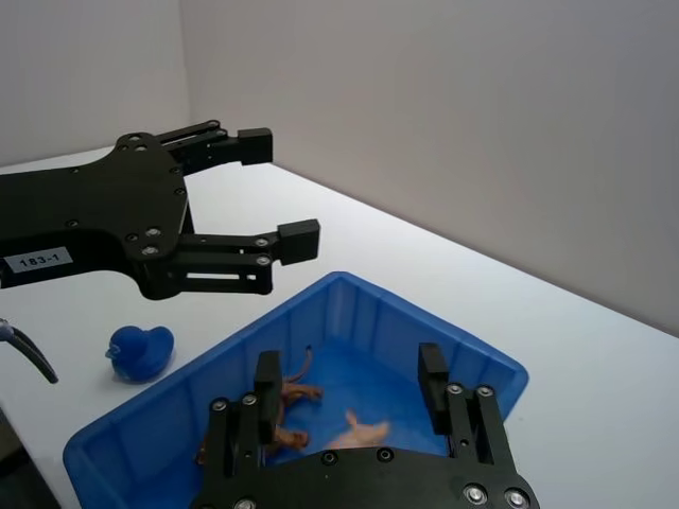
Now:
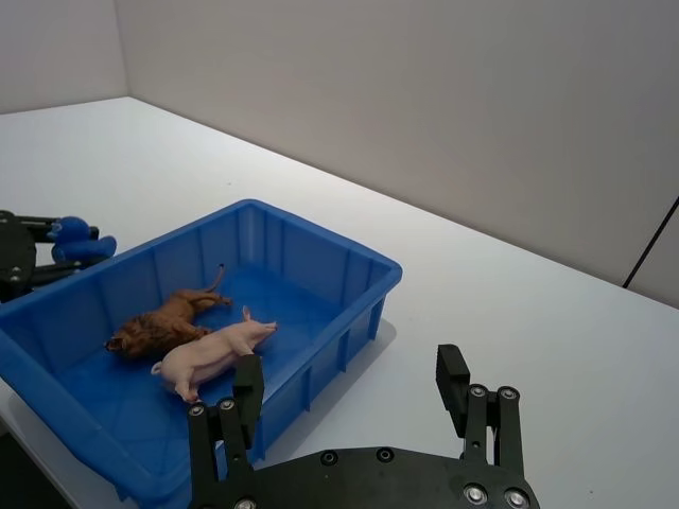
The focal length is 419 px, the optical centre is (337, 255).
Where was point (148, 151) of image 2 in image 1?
[215, 194]
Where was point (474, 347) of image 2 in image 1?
[605, 459]
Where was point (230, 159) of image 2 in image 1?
[299, 204]
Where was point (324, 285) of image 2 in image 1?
hidden
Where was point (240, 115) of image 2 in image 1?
[308, 154]
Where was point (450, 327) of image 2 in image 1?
[570, 428]
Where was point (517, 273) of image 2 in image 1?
[635, 353]
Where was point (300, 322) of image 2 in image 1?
[399, 419]
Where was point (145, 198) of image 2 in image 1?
hidden
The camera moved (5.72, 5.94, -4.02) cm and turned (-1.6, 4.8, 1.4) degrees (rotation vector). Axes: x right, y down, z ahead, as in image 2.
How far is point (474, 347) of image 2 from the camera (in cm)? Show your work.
In image 1: (605, 459)
Lens distortion: small
Corrected for the turn = (605, 459) rotated by (1.6, -4.8, -1.4) degrees = (559, 430)
Parallax in x = 559 − 474 = 85 px
Pixels from centre = 559 − 337 = 222 px
Depth = (focal length × move right − pixels from centre × move ahead) / parallax = (419 × 5.72 − 222 × (-4.02)) / 85 = (2396.68 − (-892.44)) / 85 = 3289.12 / 85 = 38.7 cm
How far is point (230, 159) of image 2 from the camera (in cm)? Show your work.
In image 1: (299, 204)
Lens distortion: small
Corrected for the turn = (299, 204) rotated by (1.6, -4.8, -1.4) degrees = (262, 193)
Parallax in y = 193 − 159 = 34 px
Pixels from centre = 193 − 255 = -62 px
Depth = (focal length × move down − pixels from centre × move ahead) / parallax = (419 × 5.94 − (-62) × (-4.02)) / 34 = (2488.86 − 249.24) / 34 = 2239.62 / 34 = 65.9 cm
